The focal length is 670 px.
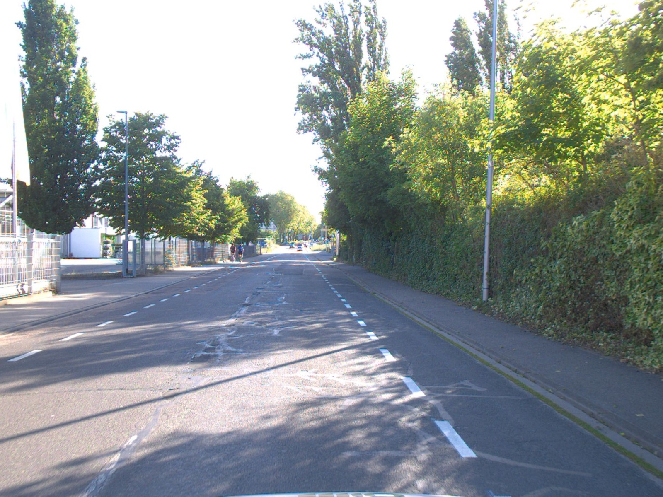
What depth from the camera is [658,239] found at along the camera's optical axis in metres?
8.50

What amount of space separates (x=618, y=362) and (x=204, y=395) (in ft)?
17.4

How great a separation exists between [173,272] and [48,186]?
324 inches

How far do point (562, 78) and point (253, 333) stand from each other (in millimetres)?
6586

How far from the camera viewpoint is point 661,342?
824cm

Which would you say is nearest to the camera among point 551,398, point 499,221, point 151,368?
point 551,398

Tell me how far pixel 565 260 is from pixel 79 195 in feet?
82.3

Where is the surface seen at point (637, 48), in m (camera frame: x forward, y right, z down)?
(6.24, 2.83, -1.77)

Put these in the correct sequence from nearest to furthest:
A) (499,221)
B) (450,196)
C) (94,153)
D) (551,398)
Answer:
(551,398) → (499,221) → (450,196) → (94,153)

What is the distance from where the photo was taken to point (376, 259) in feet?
129

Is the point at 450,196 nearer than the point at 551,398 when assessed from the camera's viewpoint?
No

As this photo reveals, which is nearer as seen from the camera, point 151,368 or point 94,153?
point 151,368

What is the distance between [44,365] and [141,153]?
26786 millimetres

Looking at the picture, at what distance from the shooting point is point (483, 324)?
42.7 ft

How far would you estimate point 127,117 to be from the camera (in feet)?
107

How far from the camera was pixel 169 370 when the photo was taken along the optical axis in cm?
822

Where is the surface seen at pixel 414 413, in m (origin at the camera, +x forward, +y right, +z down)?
(6.22, 0.76, 1.45)

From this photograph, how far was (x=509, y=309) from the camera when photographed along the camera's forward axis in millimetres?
14244

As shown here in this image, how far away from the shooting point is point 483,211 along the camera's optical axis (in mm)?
18317

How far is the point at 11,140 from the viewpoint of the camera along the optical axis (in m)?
18.4

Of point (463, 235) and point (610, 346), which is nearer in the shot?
point (610, 346)

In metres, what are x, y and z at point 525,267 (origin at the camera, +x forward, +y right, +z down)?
(13.62, 3.92, 0.36)

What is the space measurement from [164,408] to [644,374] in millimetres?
5418
